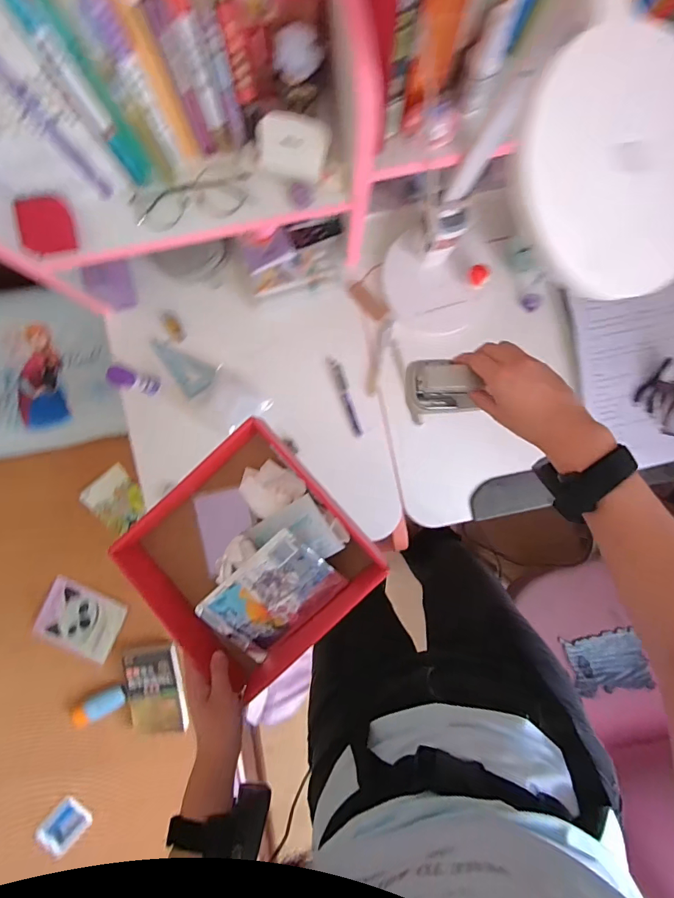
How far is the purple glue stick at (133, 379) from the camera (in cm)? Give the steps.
Edges: (106, 372), (159, 391)
Real size ~ 8.4 cm
Size in the image = sqrt((159 - 106)**2 + (391 - 372)**2) = 56 px
Focal length ~ 440 px
Depth = focal length * real size / size in the image = 440 * 8.4 / 56 = 66.0 cm
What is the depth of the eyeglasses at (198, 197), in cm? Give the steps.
Edges: (130, 203), (250, 174)
Real size ~ 14.5 cm
Size in the image = sqrt((250 - 130)**2 + (203 - 174)**2) = 123 px
Depth = focal length * real size / size in the image = 440 * 14.5 / 123 = 51.9 cm
